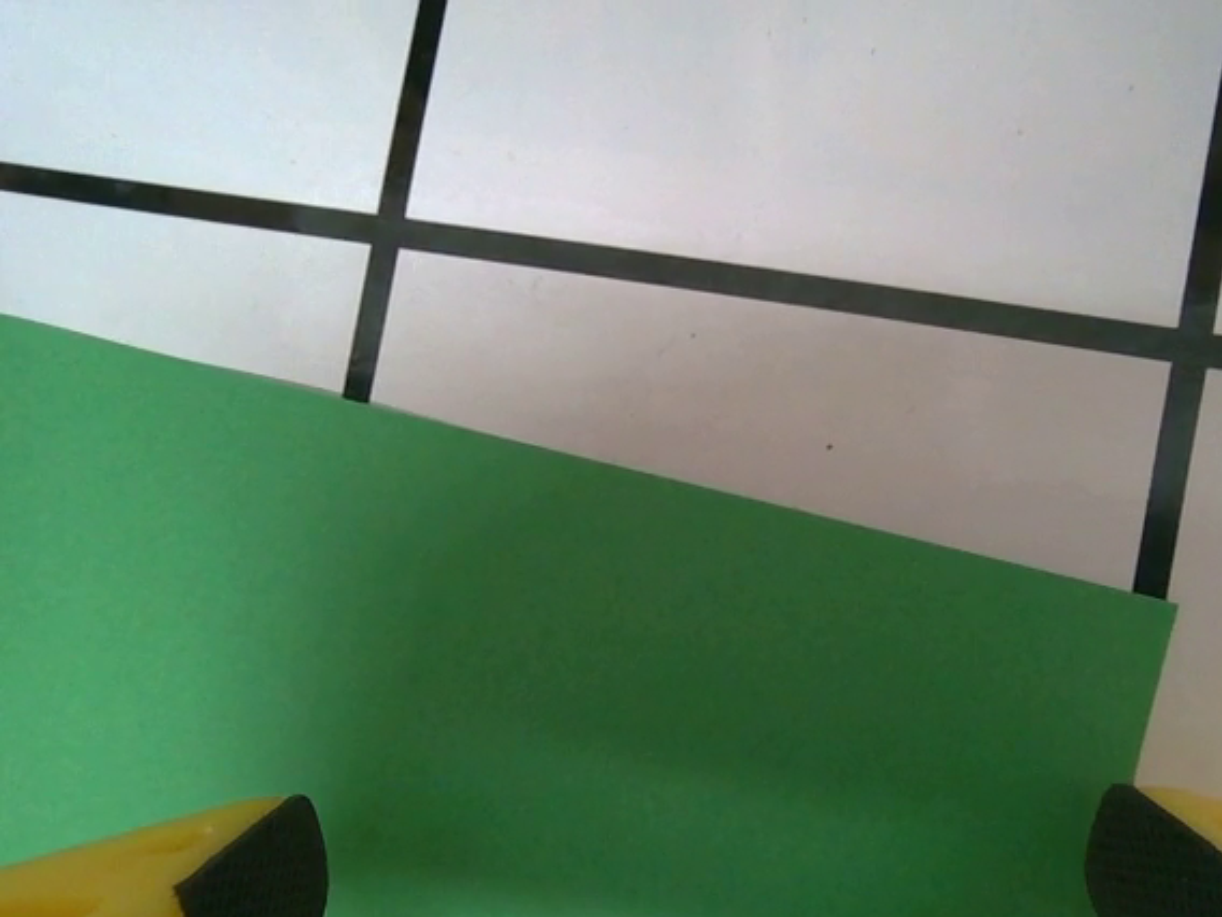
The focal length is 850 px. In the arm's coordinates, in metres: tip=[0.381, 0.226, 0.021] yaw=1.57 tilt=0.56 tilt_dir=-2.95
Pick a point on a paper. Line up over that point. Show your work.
Paper: pixel (603, 711)
Where the gripper would land: (714, 819)
Gap right in the image ≈ -0.013 m
Gap up in the image ≈ 0.013 m
Image right, in the arm's axes = (cos(yaw), sin(yaw)) = (cos(1.57), sin(1.57)) = (0.001, 1.000)
Image up, in the arm's axes = (-sin(yaw), cos(yaw)) = (-1.000, 0.001)
Move = gap right × image right + gap up × image up = -0.013 × (0.001, 1.000) + 0.013 × (-1.000, 0.001) = (-0.013, -0.013) m
Target = tip + move = (0.381, 0.226) + (-0.013, -0.013) = (0.368, 0.213) m
Length of the move = √((-0.013)² + (-0.013)²) = 0.018 m
Lined up before moving (within 0.02 m)? 0.018 < 0.02, so yes
